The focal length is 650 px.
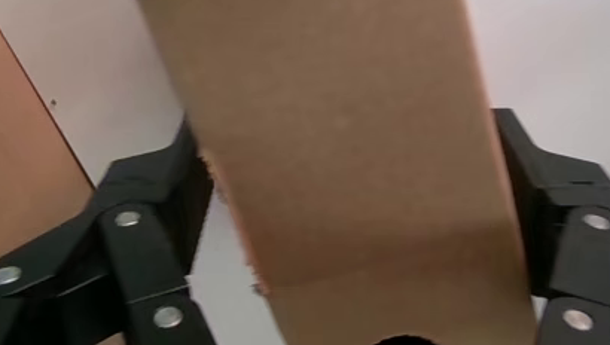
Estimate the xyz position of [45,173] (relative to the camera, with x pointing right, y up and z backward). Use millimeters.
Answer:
(-135, 0, -339)

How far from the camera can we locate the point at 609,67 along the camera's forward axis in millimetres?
397

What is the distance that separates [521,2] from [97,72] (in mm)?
247

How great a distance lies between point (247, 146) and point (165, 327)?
0.119ft

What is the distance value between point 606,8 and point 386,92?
32.3 cm

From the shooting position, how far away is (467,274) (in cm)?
13.2

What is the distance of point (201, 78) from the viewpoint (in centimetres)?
11.1

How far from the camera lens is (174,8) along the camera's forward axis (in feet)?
0.346

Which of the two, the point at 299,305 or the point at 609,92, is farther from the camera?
the point at 609,92

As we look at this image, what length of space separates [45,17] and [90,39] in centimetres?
2.5

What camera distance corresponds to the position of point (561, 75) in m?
0.396

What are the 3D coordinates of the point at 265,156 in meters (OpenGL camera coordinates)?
(-0.007, 0.003, -0.119)

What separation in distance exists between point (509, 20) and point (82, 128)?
259 millimetres

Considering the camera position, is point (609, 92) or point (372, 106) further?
point (609, 92)

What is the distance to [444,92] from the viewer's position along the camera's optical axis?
0.373 feet

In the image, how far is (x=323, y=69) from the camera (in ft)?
0.364

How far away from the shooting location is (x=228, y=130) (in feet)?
0.381

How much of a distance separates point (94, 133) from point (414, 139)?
30.1 cm

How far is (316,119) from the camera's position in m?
0.115

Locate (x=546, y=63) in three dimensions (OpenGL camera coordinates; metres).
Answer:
(0.148, 0.067, -0.391)
